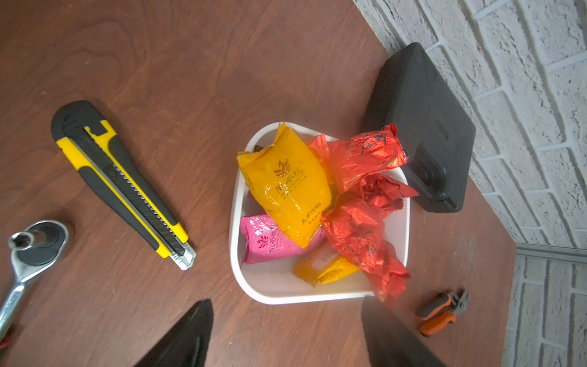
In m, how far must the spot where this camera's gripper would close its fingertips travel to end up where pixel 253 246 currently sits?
0.131

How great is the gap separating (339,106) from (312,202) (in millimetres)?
203

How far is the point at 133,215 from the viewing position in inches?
7.38

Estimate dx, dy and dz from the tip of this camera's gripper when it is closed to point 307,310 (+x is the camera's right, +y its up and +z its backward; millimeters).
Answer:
(25, -109, -189)

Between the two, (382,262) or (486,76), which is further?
(486,76)

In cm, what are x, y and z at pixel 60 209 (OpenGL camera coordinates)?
(-19.6, -1.8, -17.5)

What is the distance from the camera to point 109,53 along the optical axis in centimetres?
19.9

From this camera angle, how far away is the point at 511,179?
515 mm

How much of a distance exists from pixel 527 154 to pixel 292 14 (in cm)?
56.7

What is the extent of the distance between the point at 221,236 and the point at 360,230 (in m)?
0.156

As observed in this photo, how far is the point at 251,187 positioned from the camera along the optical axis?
17.9 centimetres

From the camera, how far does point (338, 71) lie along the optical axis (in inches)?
13.47

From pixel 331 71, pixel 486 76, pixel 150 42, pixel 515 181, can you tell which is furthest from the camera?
pixel 515 181

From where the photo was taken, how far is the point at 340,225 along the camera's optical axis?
21.5cm

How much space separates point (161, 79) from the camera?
0.218 m

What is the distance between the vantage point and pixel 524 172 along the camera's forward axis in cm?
48.6

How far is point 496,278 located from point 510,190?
23.9 cm

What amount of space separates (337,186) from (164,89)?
21.0 cm

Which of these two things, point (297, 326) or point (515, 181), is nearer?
point (297, 326)

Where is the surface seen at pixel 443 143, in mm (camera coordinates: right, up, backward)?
(269, 72, -358)

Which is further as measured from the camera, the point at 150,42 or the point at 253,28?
the point at 253,28

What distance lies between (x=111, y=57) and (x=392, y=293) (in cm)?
37.8

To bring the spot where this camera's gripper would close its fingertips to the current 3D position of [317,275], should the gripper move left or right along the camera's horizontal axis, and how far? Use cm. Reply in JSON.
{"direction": "right", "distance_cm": 3.1}

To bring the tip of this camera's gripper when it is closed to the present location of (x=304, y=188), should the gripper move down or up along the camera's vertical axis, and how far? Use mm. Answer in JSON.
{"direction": "up", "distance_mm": 49}

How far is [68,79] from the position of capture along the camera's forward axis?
18.3cm

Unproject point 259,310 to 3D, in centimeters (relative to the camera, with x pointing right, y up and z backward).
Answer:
(-3.7, -14.1, -25.2)

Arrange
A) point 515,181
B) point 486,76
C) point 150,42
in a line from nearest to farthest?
point 150,42, point 486,76, point 515,181
